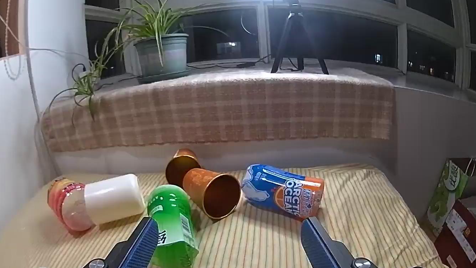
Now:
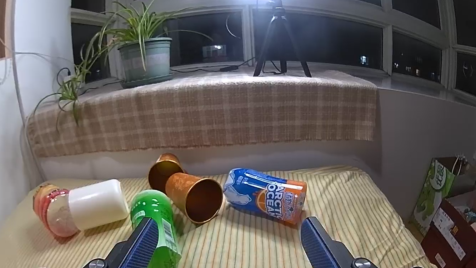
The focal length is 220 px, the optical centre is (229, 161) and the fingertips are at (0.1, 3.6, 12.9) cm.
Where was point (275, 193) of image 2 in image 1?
[293, 190]
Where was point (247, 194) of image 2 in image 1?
[265, 191]
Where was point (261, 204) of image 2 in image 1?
[279, 201]
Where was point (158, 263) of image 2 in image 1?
[174, 258]
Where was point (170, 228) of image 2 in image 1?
[187, 223]
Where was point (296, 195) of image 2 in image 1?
[314, 192]
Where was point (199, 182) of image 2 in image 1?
[217, 177]
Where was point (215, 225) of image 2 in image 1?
[232, 221]
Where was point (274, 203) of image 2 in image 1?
[291, 200]
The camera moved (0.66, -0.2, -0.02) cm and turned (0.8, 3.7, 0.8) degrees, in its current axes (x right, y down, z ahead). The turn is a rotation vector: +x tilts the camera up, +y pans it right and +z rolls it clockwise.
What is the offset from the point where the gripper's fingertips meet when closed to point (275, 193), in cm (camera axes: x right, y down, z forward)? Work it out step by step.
Match in image 1: (293, 190)
Lens distortion: small
Corrected for the turn = (293, 190) rotated by (-0.8, -3.7, -0.8) degrees = (278, 192)
Parallax in x = 278 - 275 = 3 px, too small to triangulate
Depth ≈ 30.2 cm
Right of the camera = (x - centre x) * depth / focal length = (275 - 229) * 30.2 / 220 = 6.3 cm
Down from the camera = (y - centre y) * depth / focal length = (193 - 161) * 30.2 / 220 = 4.4 cm
Offset = (right, down, depth) - fingertips = (6.3, 4.4, 30.2) - (0.1, 3.6, 12.9) = (6.2, 0.8, 17.3) cm
Would closing now pinch that exact spot? no
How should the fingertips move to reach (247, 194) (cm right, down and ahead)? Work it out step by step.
Match in image 1: (265, 191)
Lens distortion: small
Corrected for the turn = (265, 191) rotated by (-0.8, -3.7, -0.8) degrees = (251, 193)
Parallax in x = 251 - 247 = 4 px, too small to triangulate
Depth ≈ 32.0 cm
Right of the camera ≈ 2.6 cm
Down from the camera ≈ 5.0 cm
Offset = (right, down, depth) - fingertips = (2.6, 5.0, 32.0) - (0.1, 3.6, 12.9) = (2.5, 1.4, 19.1) cm
Would closing now pinch that exact spot? no
